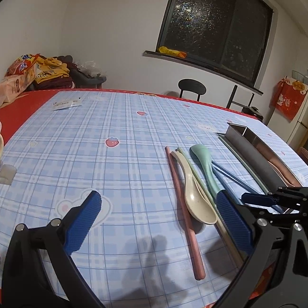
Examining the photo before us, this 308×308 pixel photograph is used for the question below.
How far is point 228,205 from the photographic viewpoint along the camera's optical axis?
87mm

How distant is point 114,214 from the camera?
15.3 cm

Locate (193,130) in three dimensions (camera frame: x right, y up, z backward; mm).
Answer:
(102, 61, -364)

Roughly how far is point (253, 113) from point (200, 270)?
156.5cm

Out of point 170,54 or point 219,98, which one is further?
point 219,98

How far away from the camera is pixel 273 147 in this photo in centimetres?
43.3

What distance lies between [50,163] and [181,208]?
0.669 ft

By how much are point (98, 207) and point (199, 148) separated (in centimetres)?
21.4

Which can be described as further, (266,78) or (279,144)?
(266,78)

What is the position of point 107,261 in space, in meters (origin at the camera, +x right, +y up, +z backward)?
(-0.046, -0.104, -0.108)

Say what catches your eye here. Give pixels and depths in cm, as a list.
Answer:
- black chair [191, 87]: 110.7 cm
- pink chopstick [184, 213]: 17.0 cm

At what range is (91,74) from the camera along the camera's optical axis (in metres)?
0.824

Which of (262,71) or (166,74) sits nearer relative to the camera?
(166,74)

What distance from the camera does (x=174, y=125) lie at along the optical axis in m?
0.367

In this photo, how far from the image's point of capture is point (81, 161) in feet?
0.670

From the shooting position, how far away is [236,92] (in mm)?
1385

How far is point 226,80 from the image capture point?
128.0cm

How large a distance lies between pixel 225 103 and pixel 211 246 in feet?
5.502
